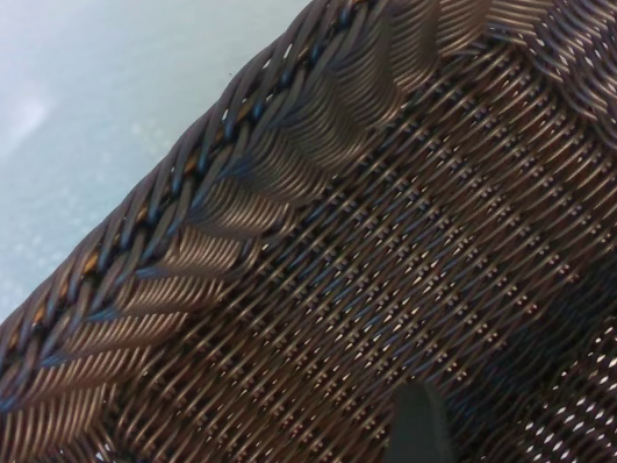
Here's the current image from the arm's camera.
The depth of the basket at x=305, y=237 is 0.258 m.
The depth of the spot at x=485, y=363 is 0.267 m.
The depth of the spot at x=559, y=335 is 0.266 m.
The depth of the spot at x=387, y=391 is 0.267 m.
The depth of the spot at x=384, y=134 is 0.253 m.
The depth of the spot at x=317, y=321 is 0.263 m.
